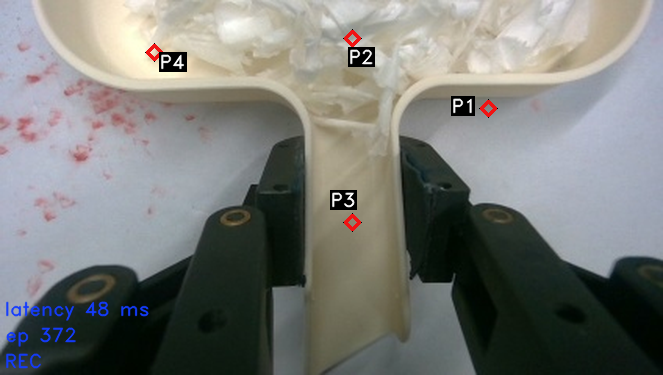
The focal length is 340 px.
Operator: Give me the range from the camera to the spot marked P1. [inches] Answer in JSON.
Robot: {"value_in": 4.4}
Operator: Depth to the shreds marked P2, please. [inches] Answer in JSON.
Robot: {"value_in": 3.4}
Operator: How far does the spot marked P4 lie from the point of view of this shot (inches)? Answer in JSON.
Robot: {"value_in": 4.0}
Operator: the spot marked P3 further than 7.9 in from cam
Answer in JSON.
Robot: {"value": false}
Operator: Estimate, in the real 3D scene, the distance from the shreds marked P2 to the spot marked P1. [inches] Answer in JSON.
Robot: {"value_in": 2.1}
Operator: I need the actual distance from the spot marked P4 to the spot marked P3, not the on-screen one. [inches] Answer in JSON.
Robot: {"value_in": 3.0}
